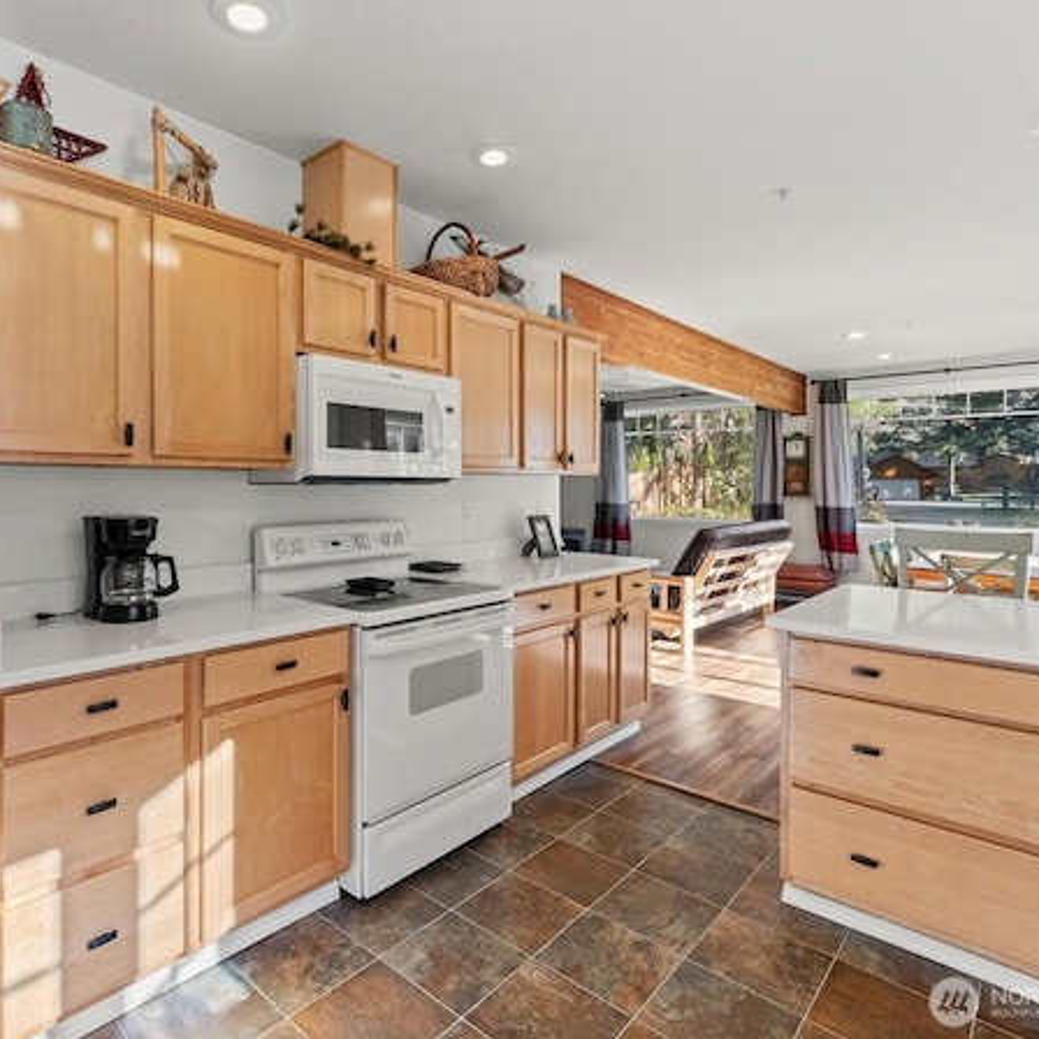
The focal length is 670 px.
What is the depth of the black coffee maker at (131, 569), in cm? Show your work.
Edges: (130, 515), (130, 623)
Physical size ≈ 31.8 cm
Size in the image = 623 - 515 = 108 px
Depth = focal length * physical size / size in the image = 670 * 31.8 / 108 = 197.3 cm
